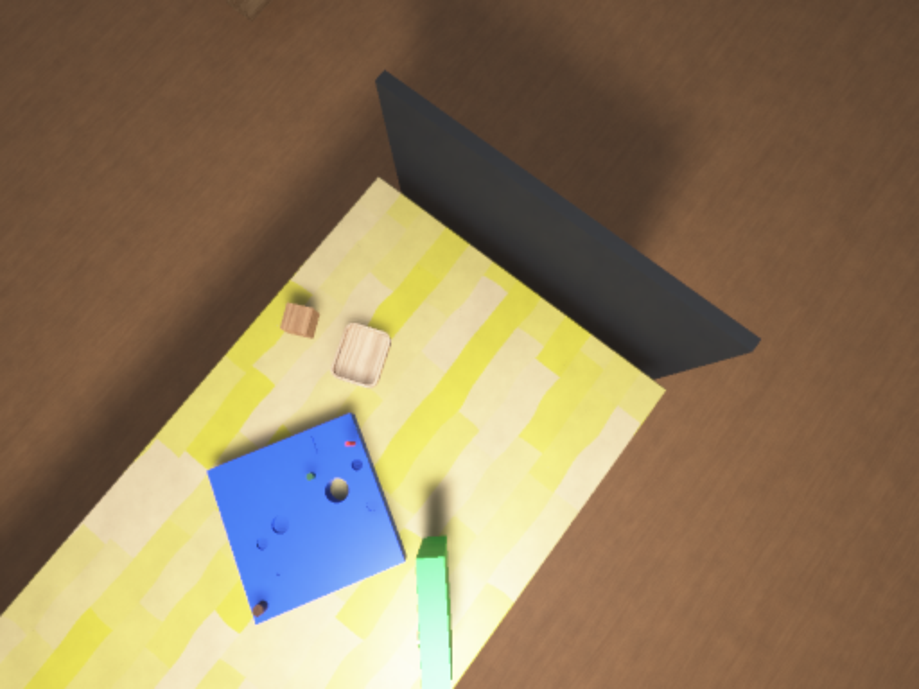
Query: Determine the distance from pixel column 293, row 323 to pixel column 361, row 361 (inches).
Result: About 4.5 inches.
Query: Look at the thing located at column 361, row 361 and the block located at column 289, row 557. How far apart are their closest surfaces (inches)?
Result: About 1.6 inches.
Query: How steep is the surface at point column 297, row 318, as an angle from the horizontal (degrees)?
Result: About 0°.
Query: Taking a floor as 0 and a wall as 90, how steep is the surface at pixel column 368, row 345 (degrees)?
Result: About 0°.
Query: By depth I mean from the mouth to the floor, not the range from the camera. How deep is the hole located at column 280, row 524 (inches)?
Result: About 0.3 inches.
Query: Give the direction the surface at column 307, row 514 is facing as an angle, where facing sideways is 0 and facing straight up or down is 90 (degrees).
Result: About 90°.
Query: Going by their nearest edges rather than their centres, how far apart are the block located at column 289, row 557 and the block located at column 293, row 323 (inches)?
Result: About 5.1 inches.
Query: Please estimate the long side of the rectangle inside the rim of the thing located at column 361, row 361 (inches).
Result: About 3.1 inches.
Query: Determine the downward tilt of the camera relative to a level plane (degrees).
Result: About 80°.
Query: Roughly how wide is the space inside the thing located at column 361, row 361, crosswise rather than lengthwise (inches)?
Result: About 2.6 inches.
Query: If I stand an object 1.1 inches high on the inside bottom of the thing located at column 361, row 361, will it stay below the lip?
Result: No.
